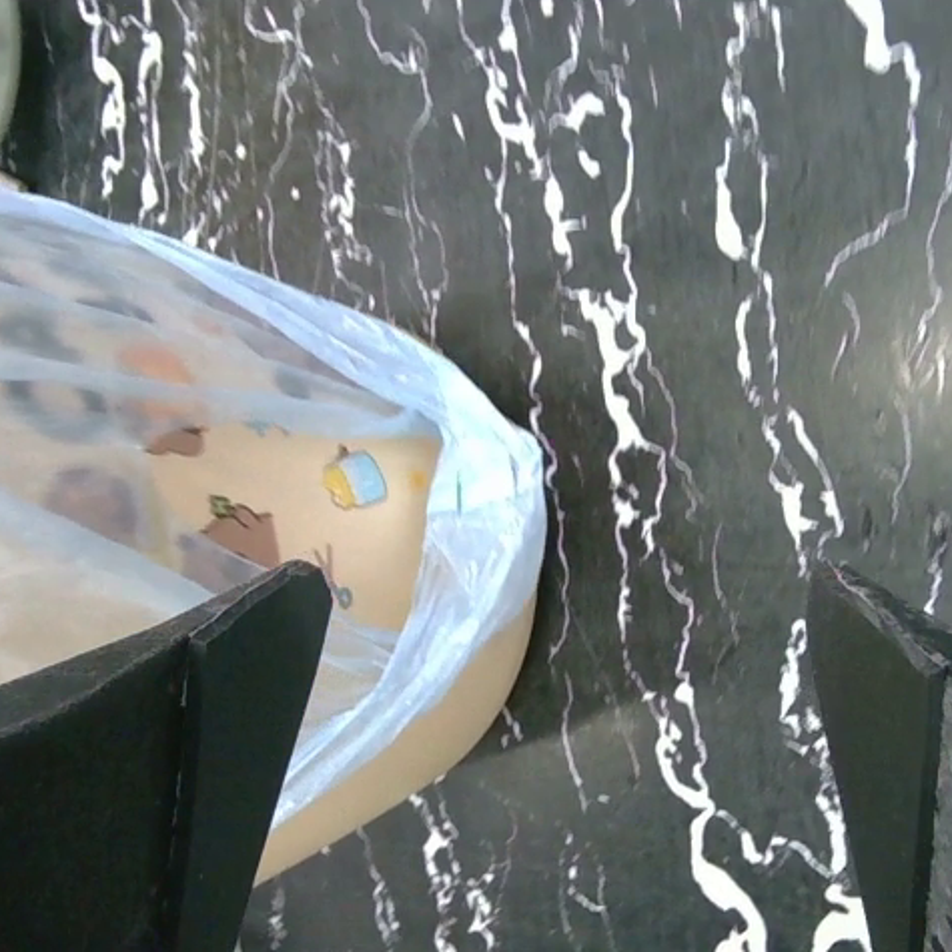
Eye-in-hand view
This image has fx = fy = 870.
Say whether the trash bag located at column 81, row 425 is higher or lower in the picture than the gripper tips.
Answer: In the picture, the trash bag located at column 81, row 425 appears higher than the gripper tips.
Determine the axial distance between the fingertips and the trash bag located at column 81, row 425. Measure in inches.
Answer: Something like 1.9 in.
